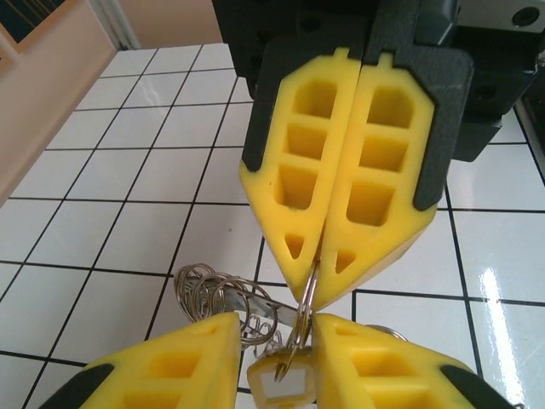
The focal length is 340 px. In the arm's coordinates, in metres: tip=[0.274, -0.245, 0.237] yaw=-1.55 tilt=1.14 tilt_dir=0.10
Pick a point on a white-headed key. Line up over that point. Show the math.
White-headed key: at (280, 384)
Spot straight below the gripper: (282, 341)
Gap right in the picture ≈ -0.004 m
Gap up in the picture ≈ -0.008 m
Picture right, in the arm's axes = (cos(yaw), sin(yaw)) = (cos(-1.55), sin(-1.55)) = (0.021, -1.000)
Picture up, in the arm's axes = (-sin(yaw), cos(yaw)) = (1.000, 0.021)
Move = gap right × picture right + gap up × picture up = -0.004 × (0.021, -1.000) + (-0.008) × (1.000, 0.021) = (-0.008, 0.004) m
Target = tip + move = (0.274, -0.245) + (-0.008, 0.004) = (0.266, -0.241) m
Distance to move = √((-0.008)² + 0.004²) = 0.009 m
Lined up to begin with (within 0.02 m)? 0.009 < 0.02, so yes
